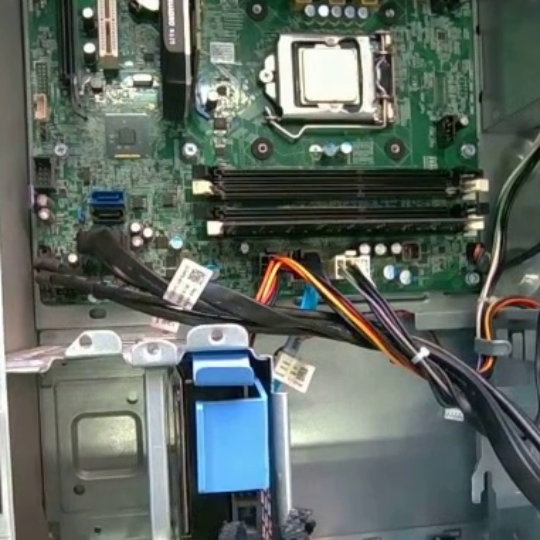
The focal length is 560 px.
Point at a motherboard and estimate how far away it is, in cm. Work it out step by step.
Position in the image: (226, 124)
Edges: (31, 137), (476, 137)
Size in the image = 476 - 31 = 445 px
Actual size: about 24.5 cm
Depth = focal length * actual size / size in the image = 560 * 24.5 / 445 = 30.8 cm
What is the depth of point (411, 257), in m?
0.309
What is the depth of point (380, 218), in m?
0.302
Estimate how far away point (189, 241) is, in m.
0.296
